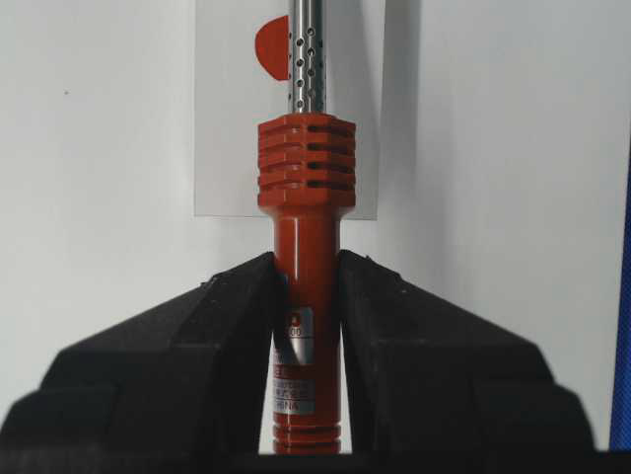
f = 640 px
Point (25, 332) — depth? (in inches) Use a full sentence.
The z-distance from the camera to point (25, 332) is 8 in.

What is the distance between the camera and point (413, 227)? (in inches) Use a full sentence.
The distance between the lens and point (413, 227) is 8 in.

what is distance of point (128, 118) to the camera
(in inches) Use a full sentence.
Looking through the camera, point (128, 118) is about 8 in away.

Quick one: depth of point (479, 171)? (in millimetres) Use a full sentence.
In this image, the depth of point (479, 171) is roughly 212 mm.

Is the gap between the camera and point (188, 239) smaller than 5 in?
no

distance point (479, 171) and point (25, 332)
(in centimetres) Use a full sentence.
Point (479, 171) and point (25, 332) sit about 16 cm from each other.

